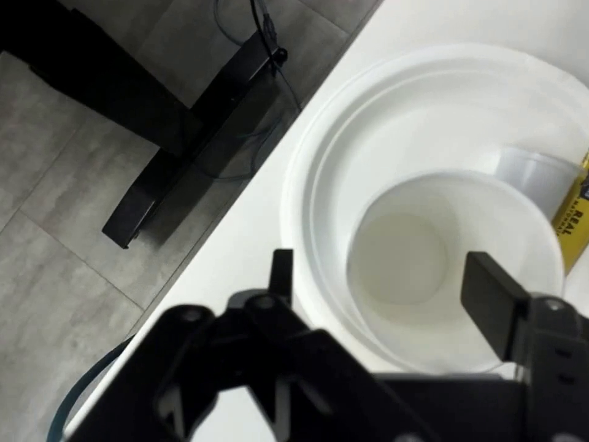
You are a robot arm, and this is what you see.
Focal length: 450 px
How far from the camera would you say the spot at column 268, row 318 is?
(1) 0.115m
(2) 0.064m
(1) 0.115m
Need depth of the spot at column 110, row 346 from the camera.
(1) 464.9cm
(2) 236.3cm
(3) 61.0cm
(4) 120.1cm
(4) 120.1cm
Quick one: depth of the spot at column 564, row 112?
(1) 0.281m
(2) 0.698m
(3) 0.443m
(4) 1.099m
(1) 0.281m
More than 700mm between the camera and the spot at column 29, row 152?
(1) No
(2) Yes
(2) Yes
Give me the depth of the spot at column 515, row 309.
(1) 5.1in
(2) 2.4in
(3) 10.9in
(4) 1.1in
(1) 5.1in
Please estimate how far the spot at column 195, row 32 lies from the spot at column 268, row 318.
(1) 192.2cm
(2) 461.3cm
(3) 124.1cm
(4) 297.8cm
(3) 124.1cm
